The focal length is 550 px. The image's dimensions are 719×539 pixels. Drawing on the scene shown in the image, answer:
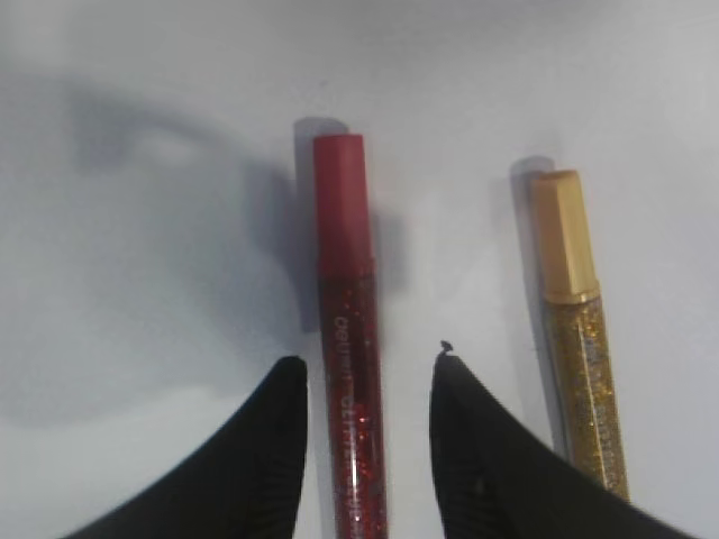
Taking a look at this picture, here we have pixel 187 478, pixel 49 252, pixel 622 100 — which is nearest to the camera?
pixel 187 478

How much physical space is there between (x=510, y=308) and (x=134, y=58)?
11.0 centimetres

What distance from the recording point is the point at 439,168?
137 mm

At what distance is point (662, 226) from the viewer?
155 mm

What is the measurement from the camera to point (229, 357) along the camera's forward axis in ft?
0.45

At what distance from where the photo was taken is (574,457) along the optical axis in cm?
15.9

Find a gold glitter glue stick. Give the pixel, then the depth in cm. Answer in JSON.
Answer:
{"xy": [575, 326], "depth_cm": 14.1}

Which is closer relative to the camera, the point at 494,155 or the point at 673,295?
the point at 494,155

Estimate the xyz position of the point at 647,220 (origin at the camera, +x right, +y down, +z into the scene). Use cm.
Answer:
(7.9, -0.8, 15.3)

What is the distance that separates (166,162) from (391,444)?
0.308ft

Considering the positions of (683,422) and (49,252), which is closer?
(49,252)

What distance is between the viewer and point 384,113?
0.13 meters

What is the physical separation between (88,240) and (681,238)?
0.15 meters

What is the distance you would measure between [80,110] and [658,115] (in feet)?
0.46

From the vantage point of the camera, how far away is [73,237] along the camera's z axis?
12.3 cm

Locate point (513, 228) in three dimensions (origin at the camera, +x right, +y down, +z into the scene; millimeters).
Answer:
(40, -6, 145)

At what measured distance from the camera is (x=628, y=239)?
0.15m

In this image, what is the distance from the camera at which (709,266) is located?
0.16 meters
